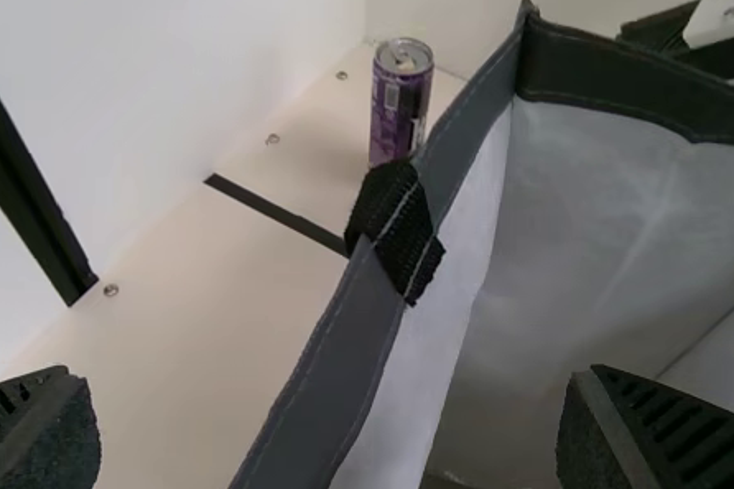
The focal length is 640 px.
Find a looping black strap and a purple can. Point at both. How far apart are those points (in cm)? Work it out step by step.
Looping black strap: pixel (390, 214), depth ≈ 17.5 cm
Purple can: pixel (400, 58), depth ≈ 57.8 cm
Difference in the image plane ≈ 21.3 cm
Depth difference = 57.8 − 17.5 = 40.3 cm
Straight-line distance = √(difference in the image plane² + depth difference²) = √(21.3² + 40.3²) = 45.6 cm
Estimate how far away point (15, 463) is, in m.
0.087
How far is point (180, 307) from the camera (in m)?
0.612
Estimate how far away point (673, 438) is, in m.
0.091
